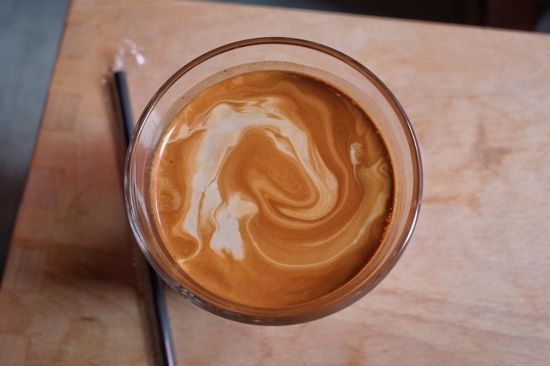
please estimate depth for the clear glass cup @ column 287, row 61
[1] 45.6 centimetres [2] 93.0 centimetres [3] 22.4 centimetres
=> 3
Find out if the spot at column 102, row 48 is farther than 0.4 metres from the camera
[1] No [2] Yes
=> 1
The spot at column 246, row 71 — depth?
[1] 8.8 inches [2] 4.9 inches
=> 1
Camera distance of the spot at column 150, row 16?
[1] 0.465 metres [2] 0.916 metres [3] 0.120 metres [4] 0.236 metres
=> 4
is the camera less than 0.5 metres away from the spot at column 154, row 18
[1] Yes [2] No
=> 1
